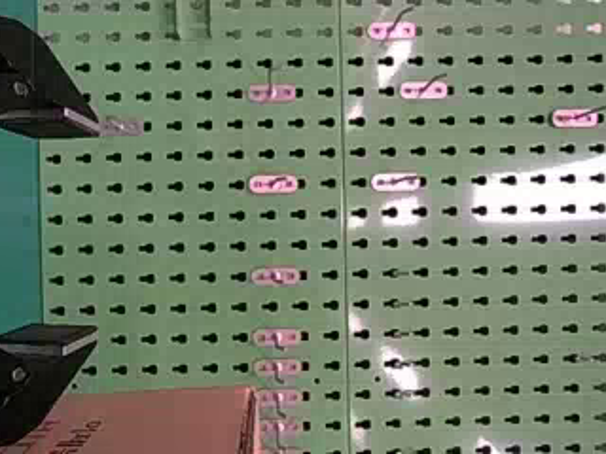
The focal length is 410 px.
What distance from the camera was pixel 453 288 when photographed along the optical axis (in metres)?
0.794

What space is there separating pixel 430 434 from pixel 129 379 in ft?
1.909

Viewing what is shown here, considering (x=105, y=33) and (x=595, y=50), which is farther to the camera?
(x=595, y=50)

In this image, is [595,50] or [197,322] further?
[595,50]

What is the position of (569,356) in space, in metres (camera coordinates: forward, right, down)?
(0.820, 0.509, 0.250)

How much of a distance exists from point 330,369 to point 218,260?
0.295m

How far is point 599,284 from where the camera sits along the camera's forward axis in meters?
0.816

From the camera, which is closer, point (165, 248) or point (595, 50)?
point (165, 248)

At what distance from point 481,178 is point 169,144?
0.597 metres

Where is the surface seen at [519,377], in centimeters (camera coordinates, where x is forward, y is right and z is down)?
(80.5, 41.1, 28.7)

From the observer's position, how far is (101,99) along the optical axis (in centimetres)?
73.9

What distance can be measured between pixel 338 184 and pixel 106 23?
0.529m

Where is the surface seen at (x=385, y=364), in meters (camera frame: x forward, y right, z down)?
(0.805, 0.158, 0.267)

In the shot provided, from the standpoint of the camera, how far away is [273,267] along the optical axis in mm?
766

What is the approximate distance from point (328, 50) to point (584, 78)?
19.19 inches

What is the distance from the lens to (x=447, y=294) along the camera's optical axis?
79.3 cm

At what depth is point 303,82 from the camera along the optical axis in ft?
2.526

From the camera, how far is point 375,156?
2.563 ft

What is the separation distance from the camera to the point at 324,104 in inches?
30.44

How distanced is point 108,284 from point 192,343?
0.630 ft

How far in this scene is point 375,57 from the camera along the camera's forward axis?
78.1cm
